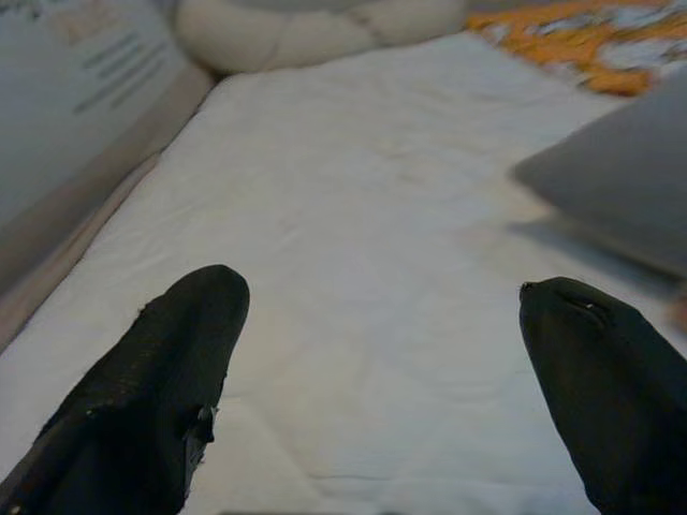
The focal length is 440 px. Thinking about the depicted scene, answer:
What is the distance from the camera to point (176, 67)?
0.909 metres

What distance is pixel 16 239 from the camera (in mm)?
474

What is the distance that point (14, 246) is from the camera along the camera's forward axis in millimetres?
471

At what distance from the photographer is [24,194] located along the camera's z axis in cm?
49.1

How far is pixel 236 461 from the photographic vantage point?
29.6cm

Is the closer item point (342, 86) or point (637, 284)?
point (637, 284)

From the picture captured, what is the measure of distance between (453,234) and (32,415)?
0.411m

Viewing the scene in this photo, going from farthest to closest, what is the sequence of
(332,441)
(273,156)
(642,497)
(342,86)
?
1. (342,86)
2. (273,156)
3. (332,441)
4. (642,497)

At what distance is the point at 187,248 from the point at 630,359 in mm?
502

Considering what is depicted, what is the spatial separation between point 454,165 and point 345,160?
0.521 feet

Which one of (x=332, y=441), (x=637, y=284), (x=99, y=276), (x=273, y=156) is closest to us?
(x=332, y=441)

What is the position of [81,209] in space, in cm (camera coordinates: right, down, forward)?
(-35.2, -6.5, 57.1)

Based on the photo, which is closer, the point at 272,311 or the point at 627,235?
the point at 627,235

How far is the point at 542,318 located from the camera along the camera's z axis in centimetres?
9.1

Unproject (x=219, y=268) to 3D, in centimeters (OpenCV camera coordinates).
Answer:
(-2.9, 0.2, 9.8)

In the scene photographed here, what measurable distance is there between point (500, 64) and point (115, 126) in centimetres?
71.3

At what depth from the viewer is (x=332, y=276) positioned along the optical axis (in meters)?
0.431

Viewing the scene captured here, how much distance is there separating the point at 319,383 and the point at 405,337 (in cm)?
7.9

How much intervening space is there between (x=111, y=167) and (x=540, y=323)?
0.682 meters

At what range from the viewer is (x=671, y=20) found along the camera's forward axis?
874 millimetres

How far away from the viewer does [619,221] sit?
0.331 m

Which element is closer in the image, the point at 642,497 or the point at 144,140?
the point at 642,497

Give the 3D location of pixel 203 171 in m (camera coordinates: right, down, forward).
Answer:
(-0.224, -0.136, 0.676)
